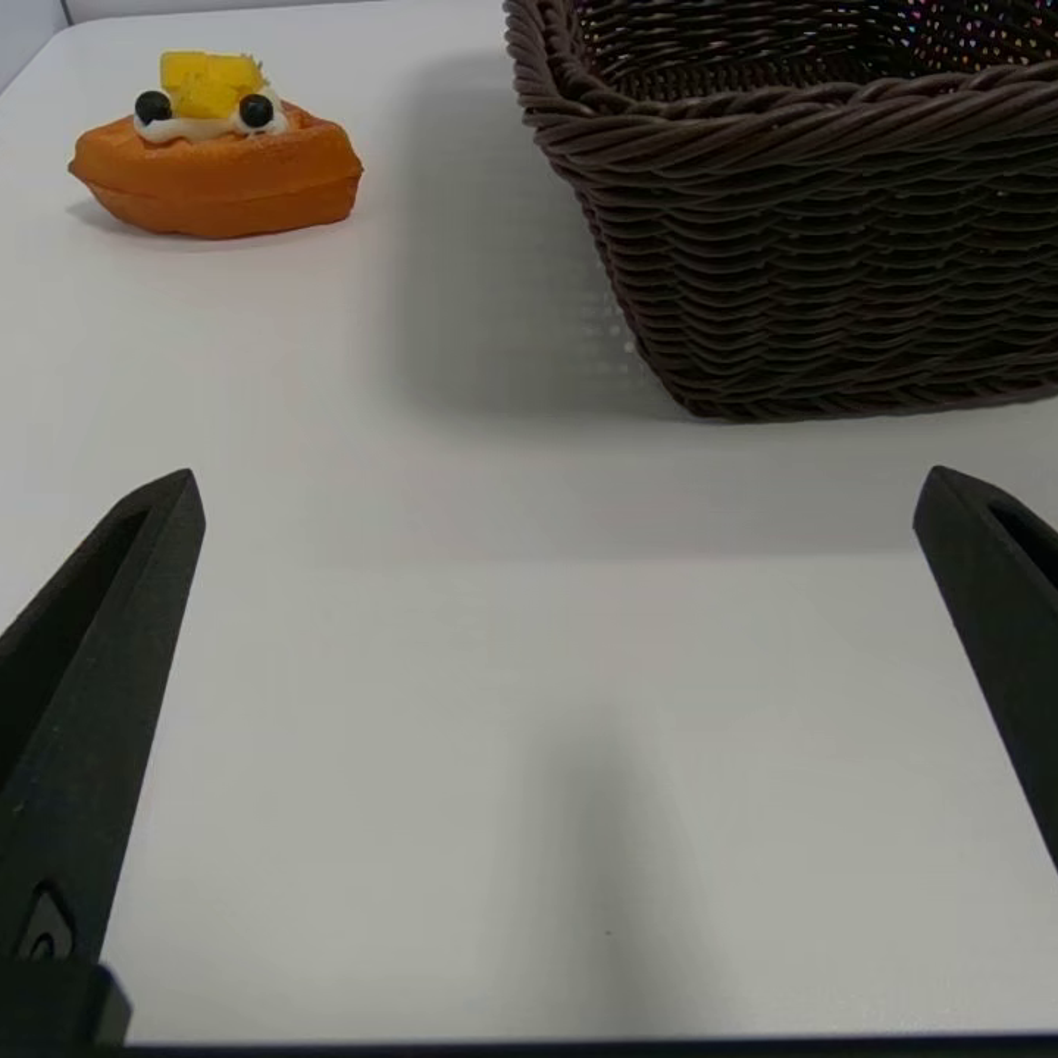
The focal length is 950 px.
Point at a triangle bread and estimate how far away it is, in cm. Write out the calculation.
Position in the image: (213, 155)
Endpoints: (168, 233), (276, 98)
Size in pixels = sqrt((276 - 168)^2 + (233 - 98)^2) = 173 px
Real size ≈ 6.8 cm
Depth = focal length * real size / size in pixels = 950 * 6.8 / 173 = 37.3 cm
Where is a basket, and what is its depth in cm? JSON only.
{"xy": [911, 281], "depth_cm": 23.2}
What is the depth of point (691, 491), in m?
0.262
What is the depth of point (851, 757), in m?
0.201
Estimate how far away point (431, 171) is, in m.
0.414
